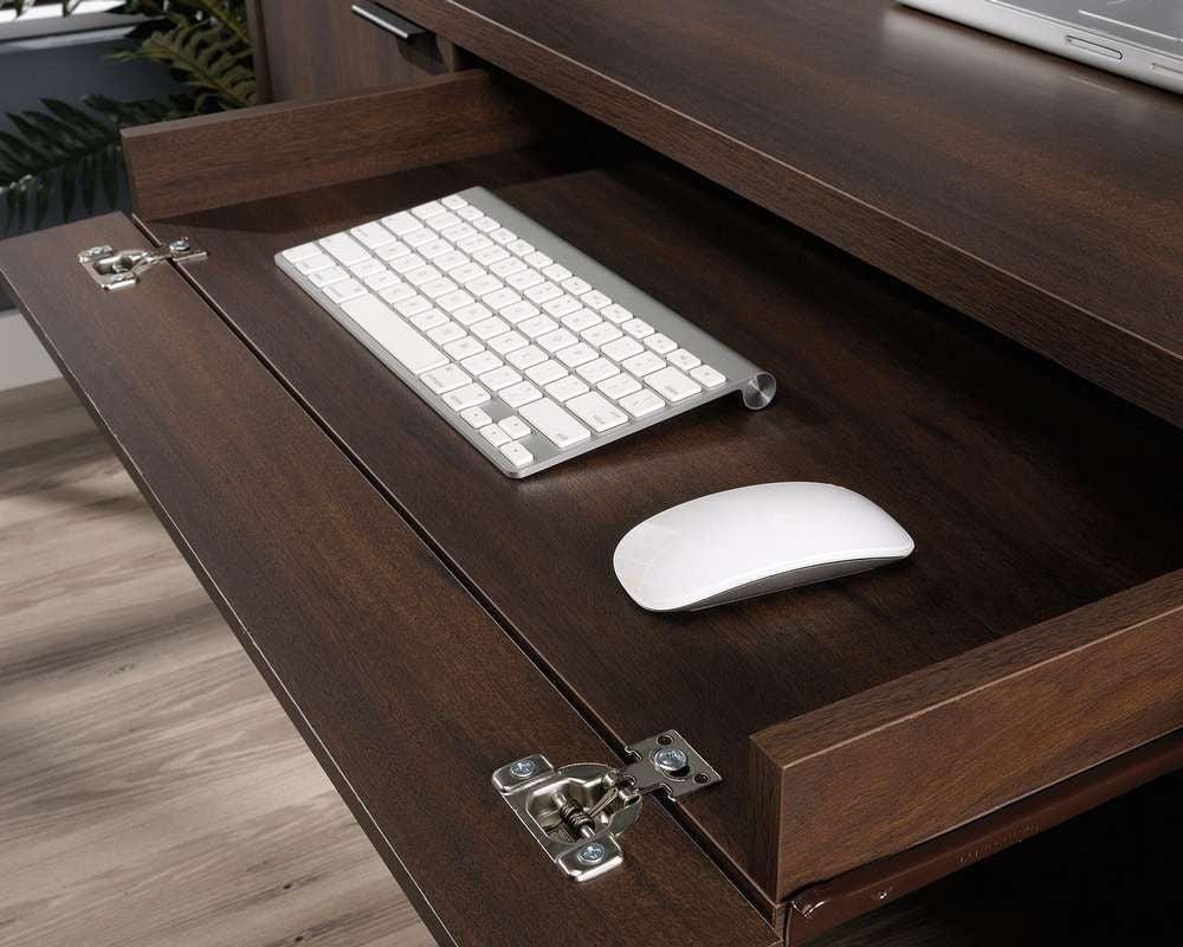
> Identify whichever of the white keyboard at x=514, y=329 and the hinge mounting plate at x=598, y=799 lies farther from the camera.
white keyboard
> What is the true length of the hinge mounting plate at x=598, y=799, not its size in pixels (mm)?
70
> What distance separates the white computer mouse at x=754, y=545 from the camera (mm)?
838
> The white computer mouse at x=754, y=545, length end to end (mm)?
113
